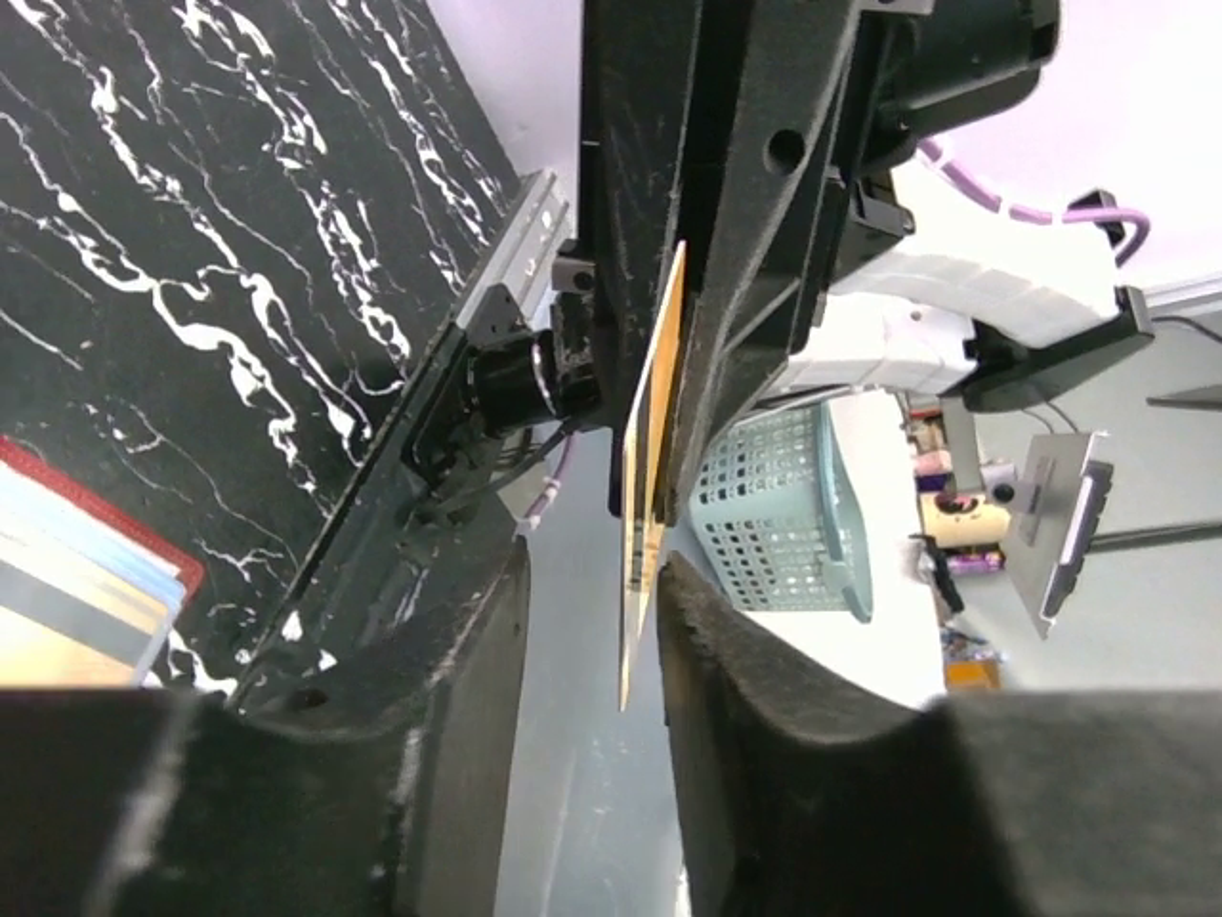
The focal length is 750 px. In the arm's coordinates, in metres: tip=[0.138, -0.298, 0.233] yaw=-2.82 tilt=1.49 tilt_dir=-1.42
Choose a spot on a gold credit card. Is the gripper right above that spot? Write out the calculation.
Gold credit card: at (638, 514)
Going straight down, the gripper lands at: (588, 558)
Gap right in the picture ~ -0.002 m
Gap up in the picture ~ 0.007 m
Picture right, in the arm's axes = (cos(yaw), sin(yaw)) = (cos(-2.82), sin(-2.82)) = (-0.949, -0.316)
Picture up, in the arm's axes = (-sin(yaw), cos(yaw)) = (0.316, -0.949)
Move = gap right * picture right + gap up * picture up = -0.002 * (-0.949, -0.316) + 0.007 * (0.316, -0.949) = (0.004, -0.006) m
Goal = tip + move = (0.138, -0.298) + (0.004, -0.006) = (0.142, -0.304) m
Distance to move = sqrt(0.004**2 + (-0.006)**2) = 0.007 m
Lined up (within 0.02 m)? 0.007 < 0.02, so yes
